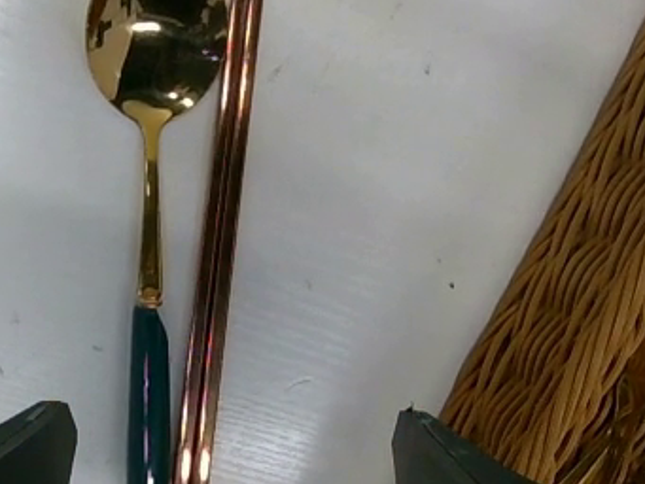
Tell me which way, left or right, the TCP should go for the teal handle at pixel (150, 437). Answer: left
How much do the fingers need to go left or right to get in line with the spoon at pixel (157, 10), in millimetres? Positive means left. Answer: +19
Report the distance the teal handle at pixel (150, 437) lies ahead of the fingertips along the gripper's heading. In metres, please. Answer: 0.050
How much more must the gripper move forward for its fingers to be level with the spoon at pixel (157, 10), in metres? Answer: 0.098
